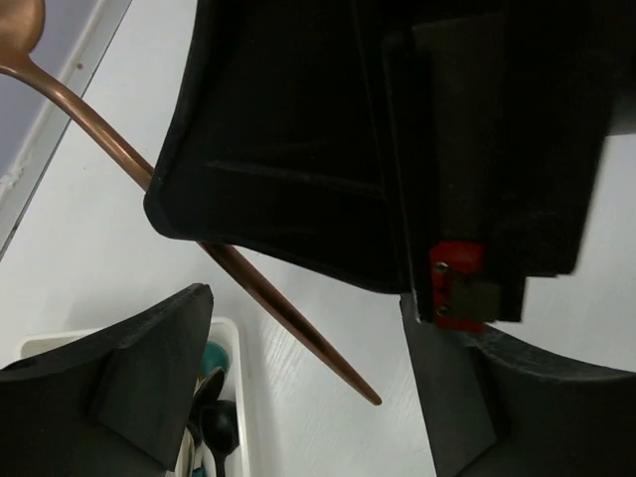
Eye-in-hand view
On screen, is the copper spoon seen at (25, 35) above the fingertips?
Yes.

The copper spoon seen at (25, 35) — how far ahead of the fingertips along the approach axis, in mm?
27 mm or so.

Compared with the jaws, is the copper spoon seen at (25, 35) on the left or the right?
Going by the photo, left.

